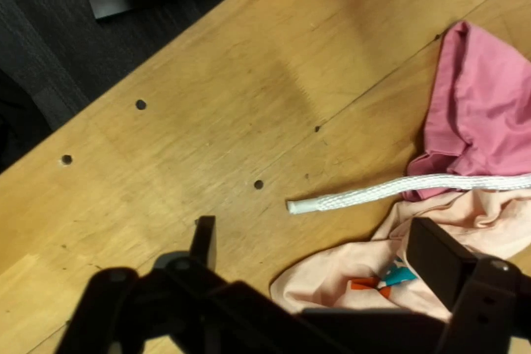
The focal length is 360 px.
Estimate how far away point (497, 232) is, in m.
0.338
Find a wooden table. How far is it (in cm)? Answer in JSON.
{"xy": [224, 128], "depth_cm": 33.4}
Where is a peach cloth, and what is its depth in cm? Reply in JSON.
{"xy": [342, 267], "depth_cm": 38.1}
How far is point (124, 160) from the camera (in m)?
0.325
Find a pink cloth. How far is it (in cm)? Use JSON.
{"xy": [495, 108], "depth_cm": 34.5}
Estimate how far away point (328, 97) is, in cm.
34.4
